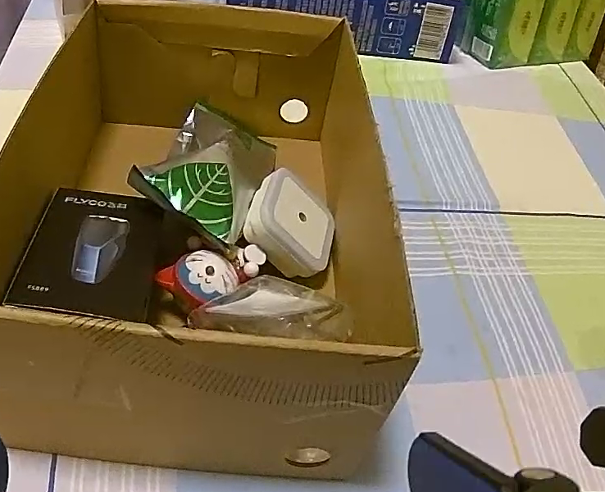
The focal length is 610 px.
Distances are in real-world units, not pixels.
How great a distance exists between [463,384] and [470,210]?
0.632ft

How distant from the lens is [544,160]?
62.5cm

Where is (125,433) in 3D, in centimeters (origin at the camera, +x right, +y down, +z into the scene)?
(-8.8, 9.5, 29.1)

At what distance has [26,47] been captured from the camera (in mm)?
623

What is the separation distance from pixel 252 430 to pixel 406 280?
4.07 inches

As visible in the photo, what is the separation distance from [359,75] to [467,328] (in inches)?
7.77

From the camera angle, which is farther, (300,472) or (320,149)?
(320,149)

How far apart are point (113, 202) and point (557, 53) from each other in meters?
0.688

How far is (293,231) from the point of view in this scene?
0.417 m

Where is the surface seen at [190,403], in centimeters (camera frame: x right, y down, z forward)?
(-5.0, 7.2, 27.0)

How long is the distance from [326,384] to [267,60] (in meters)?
0.327

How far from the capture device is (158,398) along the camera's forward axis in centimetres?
26.7

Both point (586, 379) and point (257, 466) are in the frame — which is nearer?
point (257, 466)

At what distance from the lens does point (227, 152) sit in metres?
0.431

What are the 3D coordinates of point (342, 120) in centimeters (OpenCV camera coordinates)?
(3.2, -9.8, 47.3)

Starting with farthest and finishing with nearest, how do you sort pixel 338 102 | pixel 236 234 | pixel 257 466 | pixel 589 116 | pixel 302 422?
pixel 589 116 > pixel 338 102 > pixel 236 234 > pixel 257 466 > pixel 302 422

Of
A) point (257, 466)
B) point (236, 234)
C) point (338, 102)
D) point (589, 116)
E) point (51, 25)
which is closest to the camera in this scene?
point (257, 466)

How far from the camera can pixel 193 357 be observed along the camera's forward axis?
0.246 meters

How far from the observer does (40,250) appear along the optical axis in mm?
348

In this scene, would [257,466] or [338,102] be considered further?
[338,102]

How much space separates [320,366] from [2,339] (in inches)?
5.37

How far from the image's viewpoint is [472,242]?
51.1cm

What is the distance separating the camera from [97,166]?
19.53 inches
